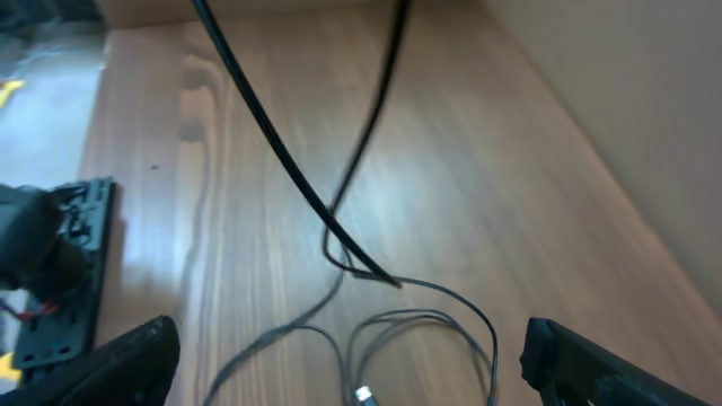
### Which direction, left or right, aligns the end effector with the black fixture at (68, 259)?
left

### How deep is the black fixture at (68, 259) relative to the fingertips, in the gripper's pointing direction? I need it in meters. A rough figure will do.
0.26 m

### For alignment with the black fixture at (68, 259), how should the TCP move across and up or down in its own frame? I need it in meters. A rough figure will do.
left 0.32 m, down 0.15 m

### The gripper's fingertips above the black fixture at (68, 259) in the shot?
no

